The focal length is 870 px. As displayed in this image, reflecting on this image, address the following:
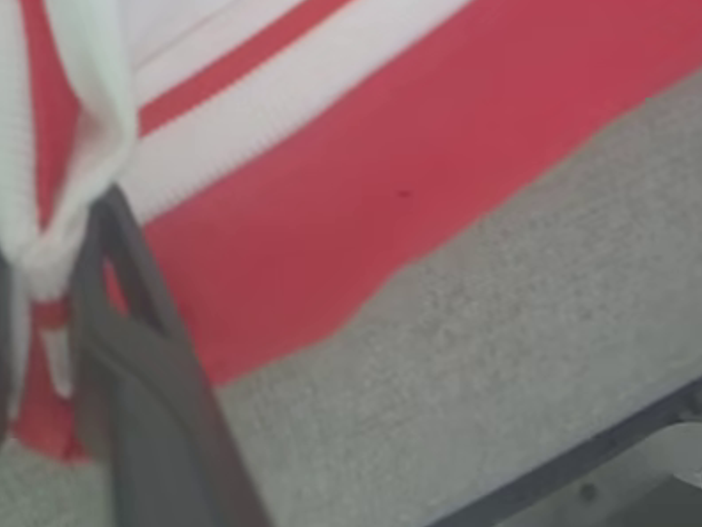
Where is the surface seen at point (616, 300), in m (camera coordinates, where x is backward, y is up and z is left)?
(-0.186, -0.006, -0.048)

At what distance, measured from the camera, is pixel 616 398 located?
7.67 inches

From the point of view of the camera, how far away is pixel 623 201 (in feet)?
0.588

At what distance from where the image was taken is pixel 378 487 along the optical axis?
17.1cm

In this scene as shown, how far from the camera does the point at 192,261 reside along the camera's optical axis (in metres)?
0.136

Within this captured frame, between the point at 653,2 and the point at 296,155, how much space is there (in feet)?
0.235

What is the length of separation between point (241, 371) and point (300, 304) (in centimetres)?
1.5

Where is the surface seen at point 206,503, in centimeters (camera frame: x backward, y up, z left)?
(-6.8, -1.8, 1.1)

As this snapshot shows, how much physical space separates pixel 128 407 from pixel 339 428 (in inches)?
3.58

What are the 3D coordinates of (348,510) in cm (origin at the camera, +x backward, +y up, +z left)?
(-17.0, -4.4, 0.1)

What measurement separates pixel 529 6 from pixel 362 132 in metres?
0.035

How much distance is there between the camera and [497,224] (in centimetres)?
17.0

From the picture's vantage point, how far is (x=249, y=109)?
0.433ft

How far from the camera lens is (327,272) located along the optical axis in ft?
0.498

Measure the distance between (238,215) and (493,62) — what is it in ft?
0.165

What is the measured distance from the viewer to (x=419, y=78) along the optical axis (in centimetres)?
14.7

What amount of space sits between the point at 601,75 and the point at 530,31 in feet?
0.062

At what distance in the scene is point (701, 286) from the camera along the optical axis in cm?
19.5
